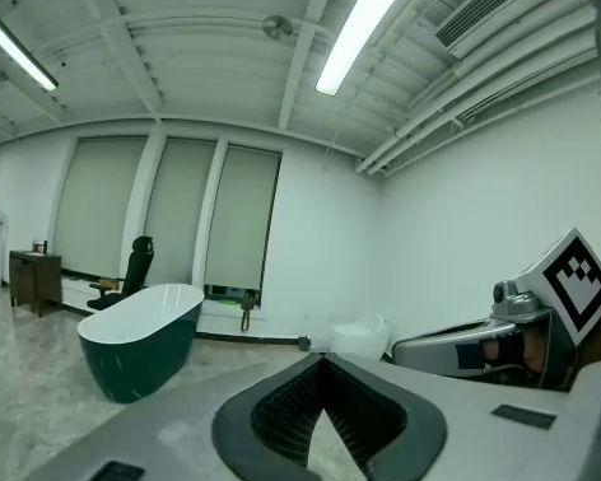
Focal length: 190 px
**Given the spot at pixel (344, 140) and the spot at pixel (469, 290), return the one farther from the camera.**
the spot at pixel (344, 140)

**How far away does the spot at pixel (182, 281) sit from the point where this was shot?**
7.2 ft

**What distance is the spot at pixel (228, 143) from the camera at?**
8.0 ft

